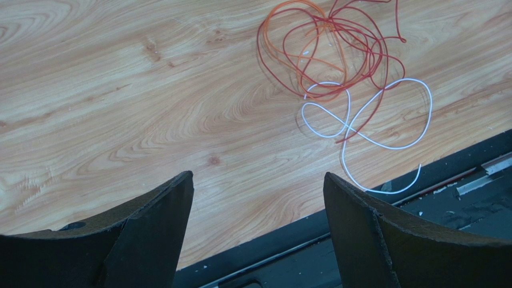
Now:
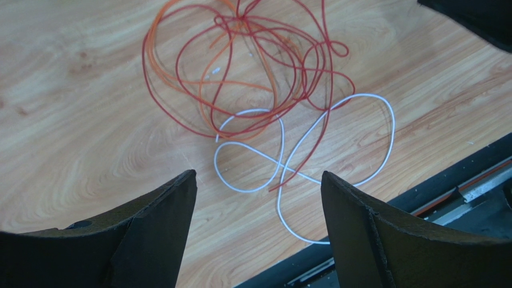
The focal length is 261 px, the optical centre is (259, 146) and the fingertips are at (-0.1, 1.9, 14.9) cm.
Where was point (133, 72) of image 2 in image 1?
[249, 47]
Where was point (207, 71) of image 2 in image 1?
[302, 51]
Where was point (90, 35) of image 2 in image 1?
[224, 20]
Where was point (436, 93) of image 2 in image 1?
[462, 87]
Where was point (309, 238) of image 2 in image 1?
[364, 186]
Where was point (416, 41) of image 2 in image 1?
[448, 48]
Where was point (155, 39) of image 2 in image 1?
[267, 27]
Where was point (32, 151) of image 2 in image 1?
[172, 92]
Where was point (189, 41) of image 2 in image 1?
[290, 31]
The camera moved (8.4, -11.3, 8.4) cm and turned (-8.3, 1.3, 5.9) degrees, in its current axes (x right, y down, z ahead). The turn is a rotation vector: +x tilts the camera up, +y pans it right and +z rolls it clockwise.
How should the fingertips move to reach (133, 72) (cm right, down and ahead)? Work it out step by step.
In image 1: (249, 47)
Lens distortion: small
Corrected for the turn = (249, 47) rotated by (8.3, -1.3, -5.9) degrees = (229, 3)
Shift in x = 229 − 133 = 96 px
Pixels from centre = 229 − 259 = -30 px
Depth = (focal length × move right − pixels from centre × move ahead) / shift = (261 × 8.4 − (-30) × 8.4) / 96 = (2192.4 − (-252)) / 96 = 2444.4 / 96 = 25.5 cm
Right of the camera ≈ -12.4 cm
Down from the camera ≈ -7.3 cm
Offset = (right, down, depth) − fingertips = (-12.4, -7.3, 25.5) − (-0.1, 1.9, 14.9) = (-12.3, -9.2, 10.6) cm
Is that point where the fingertips would close? no
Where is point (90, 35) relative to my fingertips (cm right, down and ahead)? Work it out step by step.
In image 1: (224, 20)
Lens distortion: small
Corrected for the turn = (224, 20) rotated by (8.3, -1.3, -5.9) degrees = (199, -26)
Shift in x = 199 − 90 = 109 px
Pixels from centre = 199 − 259 = -60 px
Depth = (focal length × move right − pixels from centre × move ahead) / shift = (261 × 8.4 − (-60) × 8.4) / 109 = (2192.4 − (-504)) / 109 = 2696.4 / 109 = 24.7 cm
Right of the camera ≈ -16.3 cm
Down from the camera ≈ -10.6 cm
Offset = (right, down, depth) − fingertips = (-16.3, -10.6, 24.7) − (-0.1, 1.9, 14.9) = (-16.2, -12.5, 9.8) cm
Is that point where the fingertips would close? no
